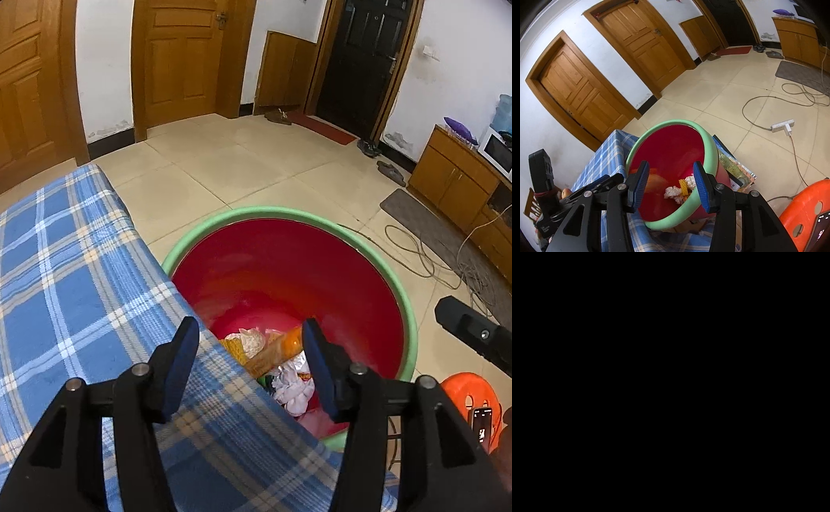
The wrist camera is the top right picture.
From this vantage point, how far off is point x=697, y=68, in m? 1.879
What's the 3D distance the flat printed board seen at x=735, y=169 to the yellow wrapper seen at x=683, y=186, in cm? 18.8
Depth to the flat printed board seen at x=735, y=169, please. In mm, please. 364
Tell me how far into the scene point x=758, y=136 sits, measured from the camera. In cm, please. 62.6
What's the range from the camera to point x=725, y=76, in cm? 126.3
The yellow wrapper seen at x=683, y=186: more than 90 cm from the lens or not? No.
